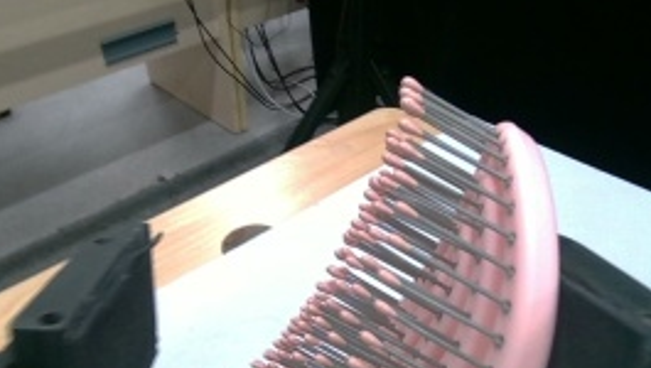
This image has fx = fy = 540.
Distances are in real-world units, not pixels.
### How far would I have to move to get from the spot at pixel (136, 106) to the spot at pixel (187, 131) in a straight line?
~30 centimeters

### The spot at pixel (195, 62) and the spot at pixel (187, 320): which is further from the camera?
the spot at pixel (195, 62)

### How much distance separates the camera from the spot at pixel (642, 214)?
~41 centimeters

### How far off is the spot at pixel (450, 42) from whoever took this picture?
~147 centimeters

### Could you estimate how far the spot at pixel (187, 131) is from the camera?
~176 centimeters

### Compute the depth of the spot at pixel (136, 106) in camera coordinates.
~192 centimeters

### How far away does the spot at pixel (254, 131) sit from the point where this was shot?
~176 centimeters

### how far apart the spot at pixel (642, 214) and the spot at pixel (450, 42)
~113 centimeters

